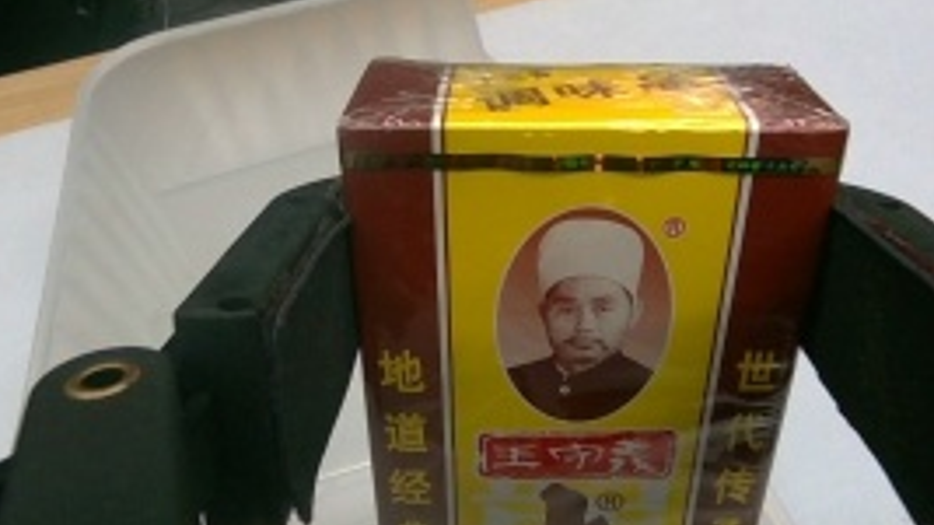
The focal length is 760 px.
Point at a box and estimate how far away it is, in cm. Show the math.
Position in the image: (592, 201)
Endpoints: (362, 334), (795, 334)
Apparent size = 795 - 362 = 433 px
Physical size ≈ 5.3 cm
Distance from the camera = focal length * physical size / apparent size = 760 * 5.3 / 433 = 9.3 cm
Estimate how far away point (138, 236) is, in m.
0.225
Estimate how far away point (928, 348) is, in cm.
7.1
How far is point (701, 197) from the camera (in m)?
0.085
